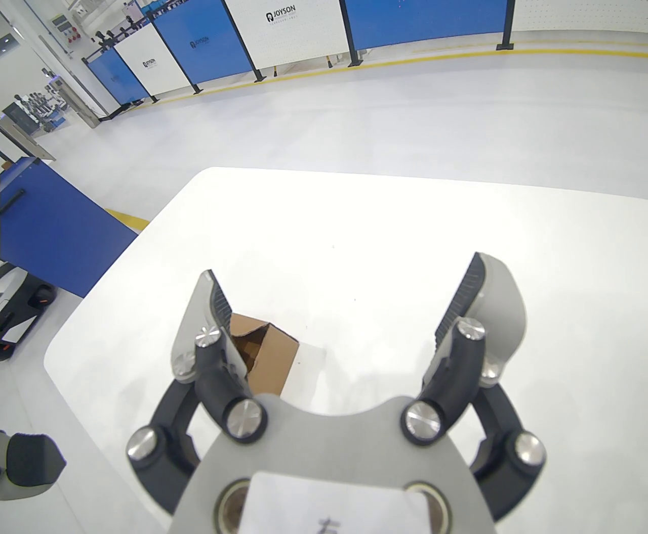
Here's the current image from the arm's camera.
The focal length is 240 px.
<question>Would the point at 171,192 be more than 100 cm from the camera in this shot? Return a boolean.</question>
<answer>true</answer>
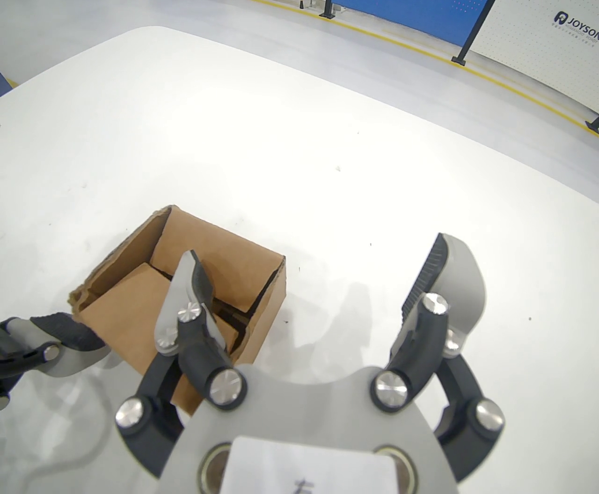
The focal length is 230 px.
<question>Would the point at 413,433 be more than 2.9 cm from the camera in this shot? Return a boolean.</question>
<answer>true</answer>
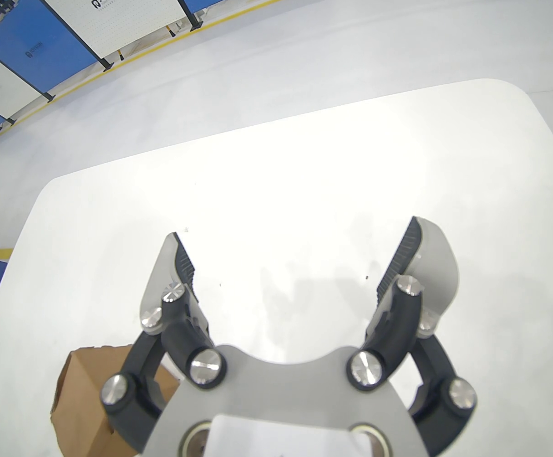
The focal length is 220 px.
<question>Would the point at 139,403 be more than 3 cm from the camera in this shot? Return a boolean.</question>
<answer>true</answer>
